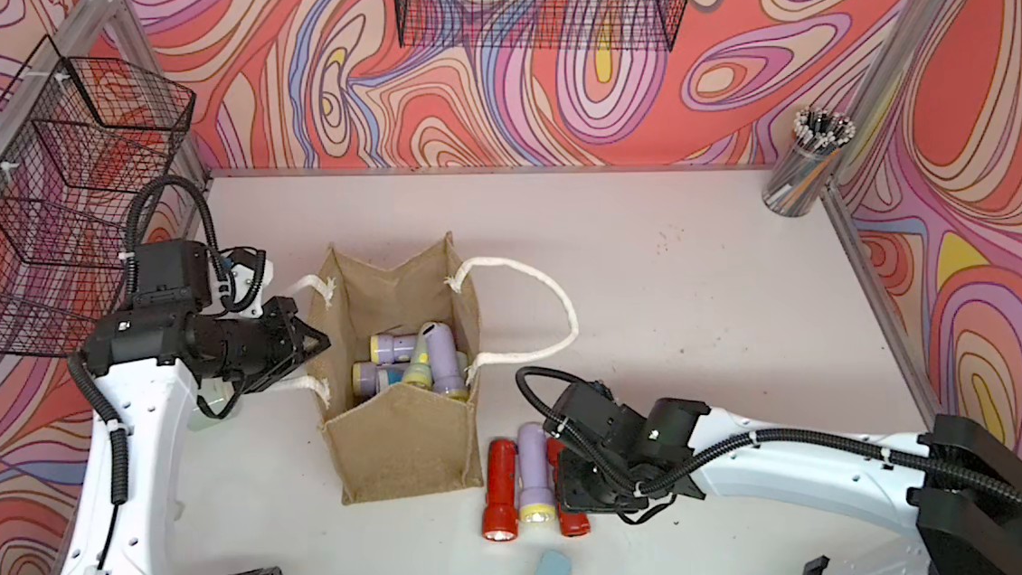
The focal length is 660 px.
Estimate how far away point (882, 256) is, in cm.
111.9
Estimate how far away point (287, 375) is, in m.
0.694
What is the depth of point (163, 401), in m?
0.483
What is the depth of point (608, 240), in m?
1.126
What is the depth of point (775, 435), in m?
0.540
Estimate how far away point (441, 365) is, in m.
0.853
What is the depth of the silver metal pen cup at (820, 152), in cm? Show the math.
Edge pixels: (813, 193), (827, 110)
Real size ≈ 13.8 cm
Size in the image = √((827 − 813)² + (193 − 110)²) = 84 px
Distance from the camera = focal length × real size / size in the image = 660 × 13.8 / 84 = 108.4 cm
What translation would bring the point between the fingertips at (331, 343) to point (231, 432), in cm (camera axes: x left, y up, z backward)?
17.5, -14.9, -15.7
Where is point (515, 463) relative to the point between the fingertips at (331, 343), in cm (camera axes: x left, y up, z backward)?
-21.7, -17.6, -10.9
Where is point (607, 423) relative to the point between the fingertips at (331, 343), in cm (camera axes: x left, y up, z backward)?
-29.7, -6.1, 11.1
